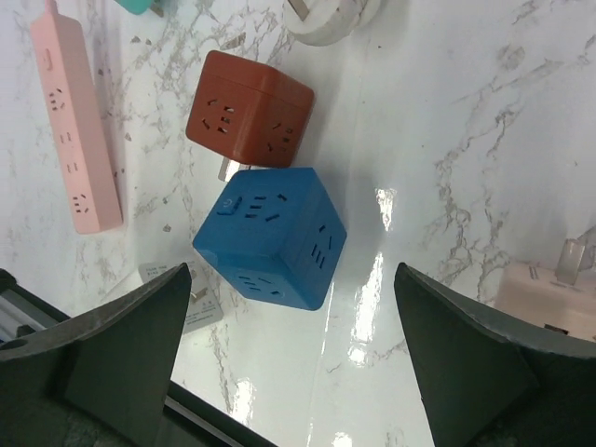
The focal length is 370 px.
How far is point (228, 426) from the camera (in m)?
0.305
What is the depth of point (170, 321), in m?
0.127
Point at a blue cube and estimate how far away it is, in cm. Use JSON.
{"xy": [272, 235], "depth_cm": 17.9}
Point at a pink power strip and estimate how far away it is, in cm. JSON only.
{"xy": [59, 41], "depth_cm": 32.3}
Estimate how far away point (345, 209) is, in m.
0.238
